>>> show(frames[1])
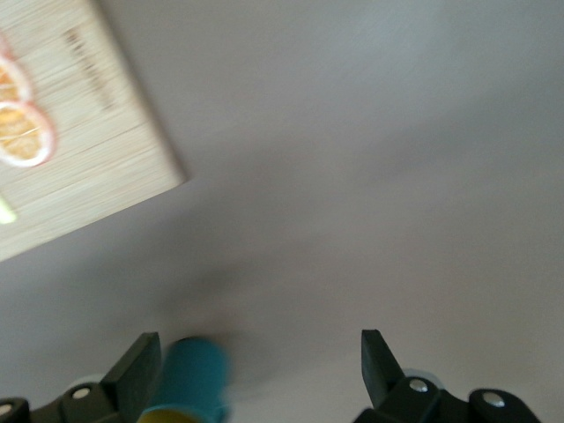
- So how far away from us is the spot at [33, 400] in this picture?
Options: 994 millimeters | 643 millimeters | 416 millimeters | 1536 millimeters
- 416 millimeters
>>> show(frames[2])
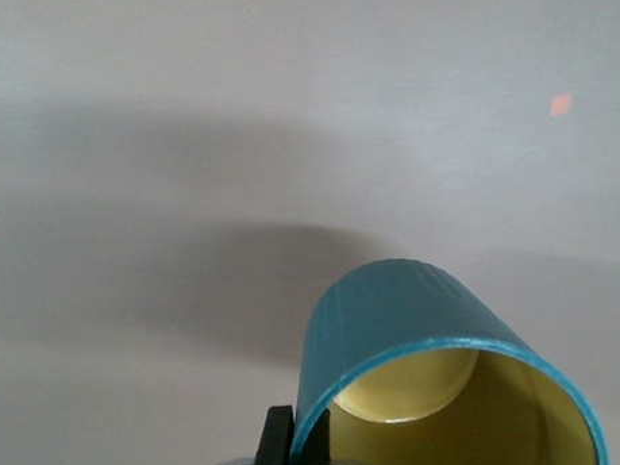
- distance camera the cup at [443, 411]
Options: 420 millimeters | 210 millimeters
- 210 millimeters
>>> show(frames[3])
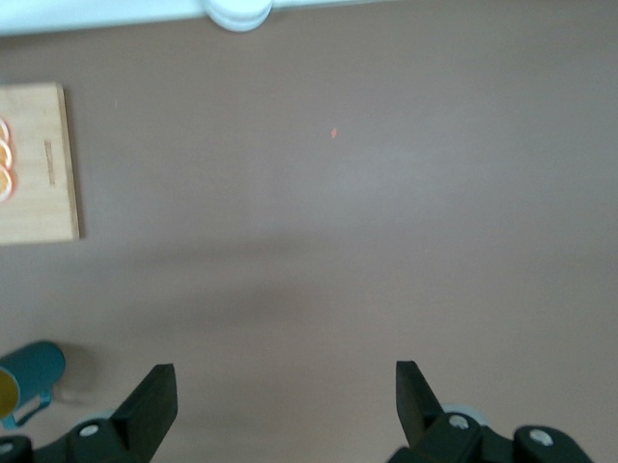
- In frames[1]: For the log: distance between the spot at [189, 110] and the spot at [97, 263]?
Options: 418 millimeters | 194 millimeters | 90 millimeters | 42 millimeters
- 194 millimeters
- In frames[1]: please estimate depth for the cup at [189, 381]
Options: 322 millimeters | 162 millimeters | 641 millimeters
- 322 millimeters
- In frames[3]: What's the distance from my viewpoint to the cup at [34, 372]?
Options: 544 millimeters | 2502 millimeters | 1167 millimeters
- 544 millimeters
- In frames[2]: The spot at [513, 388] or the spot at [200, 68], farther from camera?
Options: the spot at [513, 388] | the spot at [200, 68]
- the spot at [200, 68]
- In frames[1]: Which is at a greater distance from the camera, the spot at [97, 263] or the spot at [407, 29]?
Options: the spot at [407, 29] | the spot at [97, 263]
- the spot at [97, 263]
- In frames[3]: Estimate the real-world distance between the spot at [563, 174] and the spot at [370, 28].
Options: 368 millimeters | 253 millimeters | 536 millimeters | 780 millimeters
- 368 millimeters
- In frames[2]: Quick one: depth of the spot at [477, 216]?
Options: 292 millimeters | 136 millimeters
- 292 millimeters
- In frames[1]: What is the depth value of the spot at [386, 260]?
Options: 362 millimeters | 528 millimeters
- 362 millimeters
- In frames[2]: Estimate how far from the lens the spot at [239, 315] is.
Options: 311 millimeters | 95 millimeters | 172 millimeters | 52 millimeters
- 311 millimeters
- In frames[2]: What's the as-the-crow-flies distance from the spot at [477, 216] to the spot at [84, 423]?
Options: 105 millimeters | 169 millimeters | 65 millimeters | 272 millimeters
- 272 millimeters
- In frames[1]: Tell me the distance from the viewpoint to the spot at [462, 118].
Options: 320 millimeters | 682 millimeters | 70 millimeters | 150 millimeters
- 320 millimeters
